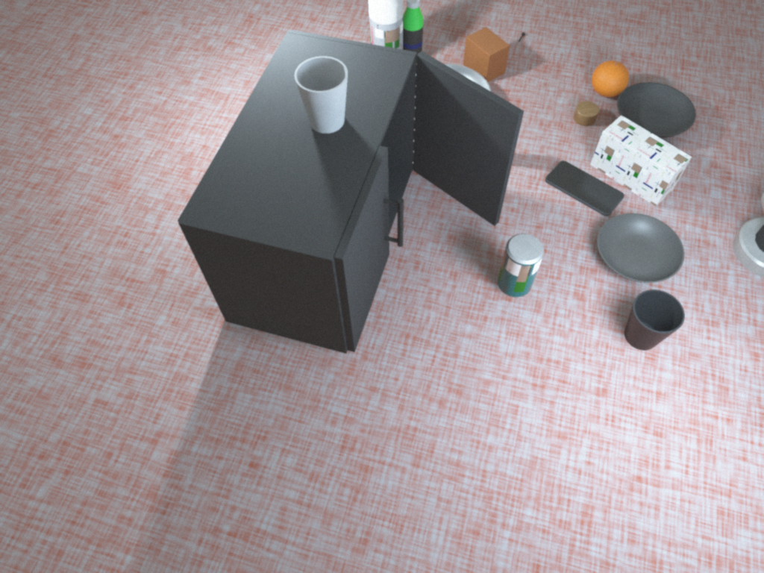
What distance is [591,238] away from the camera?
127.5 cm

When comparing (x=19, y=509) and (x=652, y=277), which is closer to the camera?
(x=19, y=509)

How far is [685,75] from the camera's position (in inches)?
59.73

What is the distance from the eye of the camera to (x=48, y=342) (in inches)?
46.24

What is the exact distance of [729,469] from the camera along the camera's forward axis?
3.381ft

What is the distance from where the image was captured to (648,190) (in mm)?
1300

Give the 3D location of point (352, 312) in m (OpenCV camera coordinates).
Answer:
(-0.048, 0.042, 1.043)

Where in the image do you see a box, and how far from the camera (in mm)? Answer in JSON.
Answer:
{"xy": [486, 54], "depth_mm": 1454}

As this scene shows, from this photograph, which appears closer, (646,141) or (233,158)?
(233,158)

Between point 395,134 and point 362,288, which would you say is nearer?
point 362,288

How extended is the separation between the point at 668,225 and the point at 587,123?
1.057 ft

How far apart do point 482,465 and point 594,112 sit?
83.8 centimetres

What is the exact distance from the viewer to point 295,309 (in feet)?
3.47

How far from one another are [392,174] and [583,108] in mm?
464

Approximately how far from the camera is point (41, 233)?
51.42 inches

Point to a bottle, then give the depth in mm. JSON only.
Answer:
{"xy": [412, 27], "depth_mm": 1467}

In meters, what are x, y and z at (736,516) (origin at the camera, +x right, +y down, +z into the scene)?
(0.553, 0.360, 0.993)

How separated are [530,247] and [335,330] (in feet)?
1.22

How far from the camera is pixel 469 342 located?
1159mm
